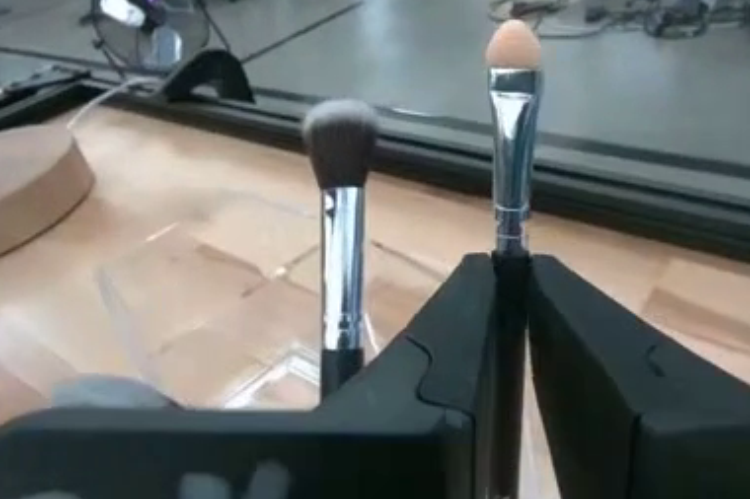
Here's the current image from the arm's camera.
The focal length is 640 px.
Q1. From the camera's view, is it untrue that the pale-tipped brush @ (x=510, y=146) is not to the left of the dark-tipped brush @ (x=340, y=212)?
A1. No

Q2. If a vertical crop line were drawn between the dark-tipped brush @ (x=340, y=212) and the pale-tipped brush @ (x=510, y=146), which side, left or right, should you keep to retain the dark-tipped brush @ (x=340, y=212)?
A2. Left

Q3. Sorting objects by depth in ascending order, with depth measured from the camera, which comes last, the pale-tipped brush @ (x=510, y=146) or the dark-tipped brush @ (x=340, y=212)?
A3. The dark-tipped brush

